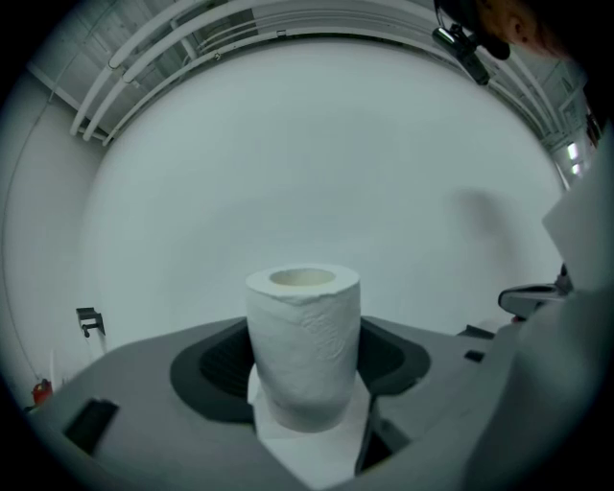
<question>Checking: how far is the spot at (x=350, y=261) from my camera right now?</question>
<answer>About 7.8 inches.</answer>
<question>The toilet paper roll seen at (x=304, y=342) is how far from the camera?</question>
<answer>2.1 inches, roughly.</answer>
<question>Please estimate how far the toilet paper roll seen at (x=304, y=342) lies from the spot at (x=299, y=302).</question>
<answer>0.8 inches</answer>
